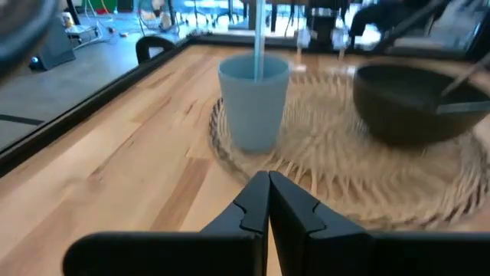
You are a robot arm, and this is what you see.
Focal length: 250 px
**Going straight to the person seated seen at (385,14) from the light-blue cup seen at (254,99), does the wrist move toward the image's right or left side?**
right

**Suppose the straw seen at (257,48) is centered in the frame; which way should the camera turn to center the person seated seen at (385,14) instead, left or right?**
right

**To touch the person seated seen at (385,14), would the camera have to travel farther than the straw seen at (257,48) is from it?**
yes

